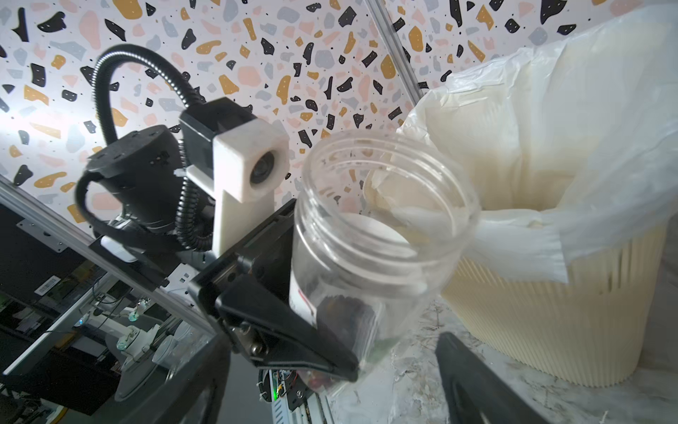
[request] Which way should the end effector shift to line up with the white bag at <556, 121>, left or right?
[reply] Right for the white bag at <556, 121>.
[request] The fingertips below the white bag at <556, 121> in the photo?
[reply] Yes.
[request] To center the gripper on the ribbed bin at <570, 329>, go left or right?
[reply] Right, that's it.
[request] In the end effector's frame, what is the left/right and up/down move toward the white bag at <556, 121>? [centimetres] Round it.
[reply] The sideways and vertical offset from the gripper's axis to the white bag at <556, 121> is 27 centimetres to the right and 5 centimetres up.
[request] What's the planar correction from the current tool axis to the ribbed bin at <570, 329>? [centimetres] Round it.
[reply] Go 21 centimetres to the right and 10 centimetres down.
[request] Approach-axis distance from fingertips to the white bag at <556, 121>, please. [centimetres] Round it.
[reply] 24 centimetres along the approach axis.
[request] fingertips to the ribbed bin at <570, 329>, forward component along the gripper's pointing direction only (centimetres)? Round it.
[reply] That'd be 9 centimetres.
